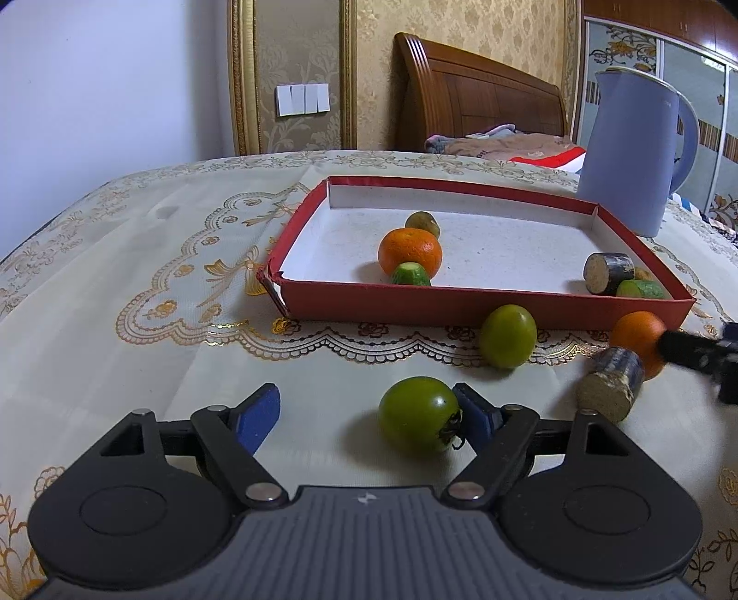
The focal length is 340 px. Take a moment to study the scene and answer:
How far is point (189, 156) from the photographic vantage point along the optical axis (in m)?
0.788

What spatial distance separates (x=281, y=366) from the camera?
0.593 ft

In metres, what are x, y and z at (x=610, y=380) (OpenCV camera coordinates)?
(0.119, 0.036, 0.135)

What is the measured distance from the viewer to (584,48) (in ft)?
7.152

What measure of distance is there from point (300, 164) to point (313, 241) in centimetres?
30.4

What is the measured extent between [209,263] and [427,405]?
0.223 m

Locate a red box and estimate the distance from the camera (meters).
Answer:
[485,310], 0.189 meters

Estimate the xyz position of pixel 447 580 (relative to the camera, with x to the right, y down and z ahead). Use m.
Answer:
(0.012, 0.041, 0.038)

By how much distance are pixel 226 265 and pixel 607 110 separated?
511 millimetres

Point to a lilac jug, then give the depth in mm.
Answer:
(637, 153), 317 mm

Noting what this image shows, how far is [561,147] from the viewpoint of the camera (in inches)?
56.39

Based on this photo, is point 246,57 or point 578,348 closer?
point 578,348

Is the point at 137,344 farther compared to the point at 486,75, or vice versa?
the point at 486,75

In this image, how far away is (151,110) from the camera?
64.7 cm

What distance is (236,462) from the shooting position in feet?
0.224

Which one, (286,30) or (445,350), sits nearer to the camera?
(445,350)

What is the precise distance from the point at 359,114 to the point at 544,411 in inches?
44.52

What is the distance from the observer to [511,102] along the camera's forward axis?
4.782 ft

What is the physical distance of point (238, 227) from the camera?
0.324 metres
